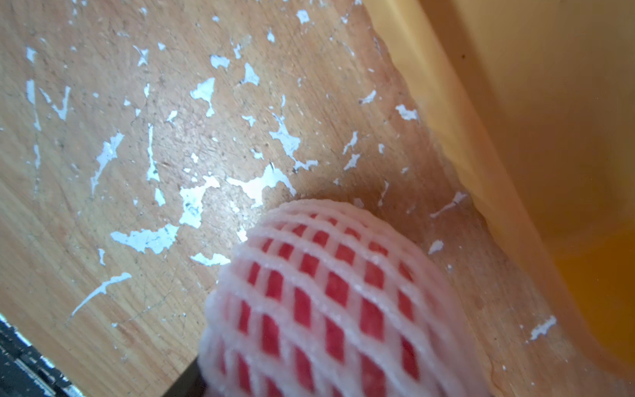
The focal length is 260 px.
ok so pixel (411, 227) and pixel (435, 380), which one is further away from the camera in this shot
pixel (411, 227)
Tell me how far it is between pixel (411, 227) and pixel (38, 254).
roughly 22 cm
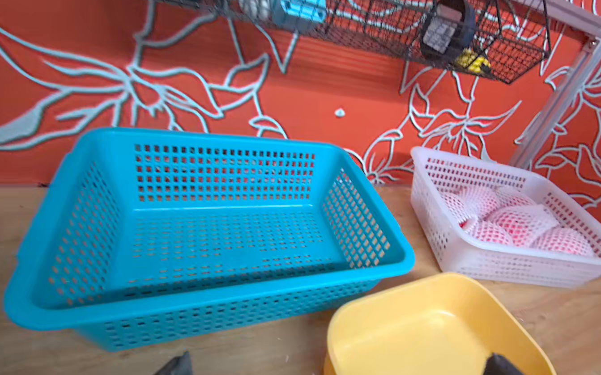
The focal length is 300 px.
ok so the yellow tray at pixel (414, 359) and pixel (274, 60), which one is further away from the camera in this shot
pixel (274, 60)
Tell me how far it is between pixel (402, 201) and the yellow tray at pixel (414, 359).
roughly 33 cm
